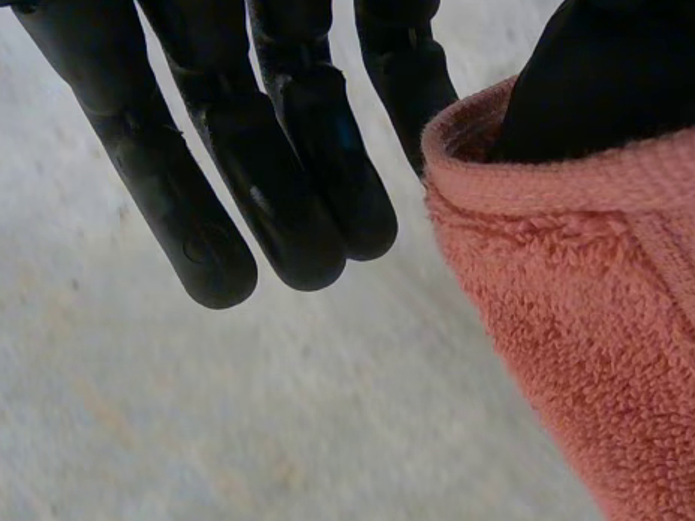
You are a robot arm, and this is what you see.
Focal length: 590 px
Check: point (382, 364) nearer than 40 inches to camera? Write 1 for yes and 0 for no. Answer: 1
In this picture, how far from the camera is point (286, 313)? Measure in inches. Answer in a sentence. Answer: In this image, the depth of point (286, 313) is roughly 28.0 inches.
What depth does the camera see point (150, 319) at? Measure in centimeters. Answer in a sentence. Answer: In this image, the depth of point (150, 319) is roughly 70.8 centimeters.
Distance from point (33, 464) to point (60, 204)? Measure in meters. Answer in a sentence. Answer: The vector from point (60, 204) to point (33, 464) has a length of 0.312 meters.
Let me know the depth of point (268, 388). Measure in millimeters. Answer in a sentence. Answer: In this image, the depth of point (268, 388) is roughly 688 millimeters.
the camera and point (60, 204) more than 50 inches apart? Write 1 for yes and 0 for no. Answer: 0
